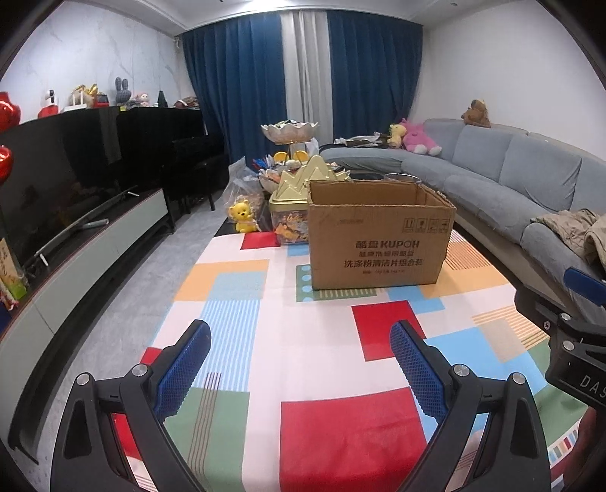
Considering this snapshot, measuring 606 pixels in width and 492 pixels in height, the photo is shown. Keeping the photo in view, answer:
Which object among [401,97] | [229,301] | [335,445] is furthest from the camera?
[401,97]

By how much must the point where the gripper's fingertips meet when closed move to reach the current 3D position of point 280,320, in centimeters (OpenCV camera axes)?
(-2.9, 5.9, 20.8)

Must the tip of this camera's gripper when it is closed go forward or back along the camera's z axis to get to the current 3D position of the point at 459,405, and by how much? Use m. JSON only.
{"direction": "back", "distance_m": 0.083}

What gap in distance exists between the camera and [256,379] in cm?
25.2

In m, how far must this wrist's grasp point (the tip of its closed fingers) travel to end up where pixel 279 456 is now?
0.169

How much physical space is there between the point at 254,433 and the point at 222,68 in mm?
3135

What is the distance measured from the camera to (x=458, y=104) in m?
1.714

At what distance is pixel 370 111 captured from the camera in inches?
92.98

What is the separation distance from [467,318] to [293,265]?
13.37 inches

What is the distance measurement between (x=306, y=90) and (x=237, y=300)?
8.885ft

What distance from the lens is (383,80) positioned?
2.123 m

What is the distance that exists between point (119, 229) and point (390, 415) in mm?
1468

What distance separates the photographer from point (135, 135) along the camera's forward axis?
1.273 metres

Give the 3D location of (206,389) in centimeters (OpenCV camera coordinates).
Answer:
(-11.5, 16.3, 23.8)

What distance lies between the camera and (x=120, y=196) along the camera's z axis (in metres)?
1.318

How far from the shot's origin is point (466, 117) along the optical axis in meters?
1.532

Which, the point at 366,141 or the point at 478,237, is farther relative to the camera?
the point at 366,141

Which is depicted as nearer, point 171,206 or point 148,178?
point 148,178

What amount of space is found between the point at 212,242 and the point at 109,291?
3.460 ft

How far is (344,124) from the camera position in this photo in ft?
8.043

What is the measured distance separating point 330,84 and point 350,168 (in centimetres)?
128.5

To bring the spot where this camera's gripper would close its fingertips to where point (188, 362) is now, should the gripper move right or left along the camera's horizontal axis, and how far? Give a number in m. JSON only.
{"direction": "left", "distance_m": 0.046}

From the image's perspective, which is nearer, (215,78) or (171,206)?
(171,206)

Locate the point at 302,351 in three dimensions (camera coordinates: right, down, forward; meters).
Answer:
(0.003, 0.123, 0.287)

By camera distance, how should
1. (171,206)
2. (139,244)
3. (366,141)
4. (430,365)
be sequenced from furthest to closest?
(366,141)
(171,206)
(139,244)
(430,365)

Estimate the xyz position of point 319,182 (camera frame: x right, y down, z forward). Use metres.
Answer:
(0.037, -0.144, 0.429)

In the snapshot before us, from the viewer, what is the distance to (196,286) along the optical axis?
0.422 metres
